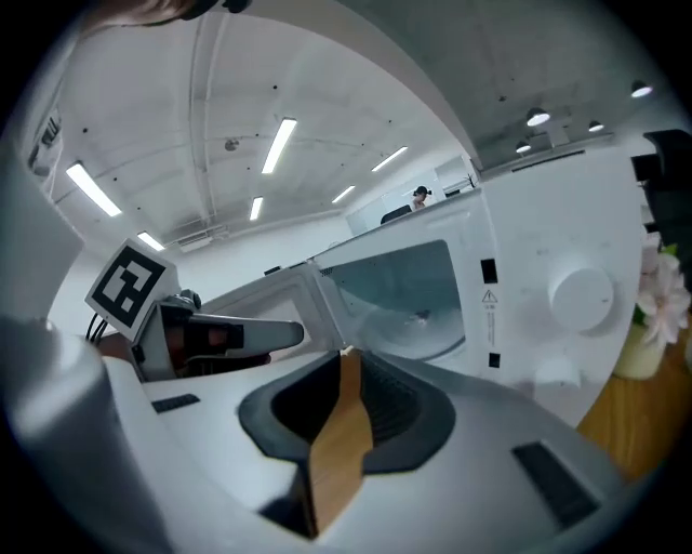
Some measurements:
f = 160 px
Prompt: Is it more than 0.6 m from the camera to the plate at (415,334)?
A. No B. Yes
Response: A

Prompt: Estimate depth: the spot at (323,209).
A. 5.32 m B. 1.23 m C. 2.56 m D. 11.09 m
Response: A

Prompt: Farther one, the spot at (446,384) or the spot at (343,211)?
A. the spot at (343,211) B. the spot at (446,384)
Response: A

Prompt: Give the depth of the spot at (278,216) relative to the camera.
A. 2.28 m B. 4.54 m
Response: B

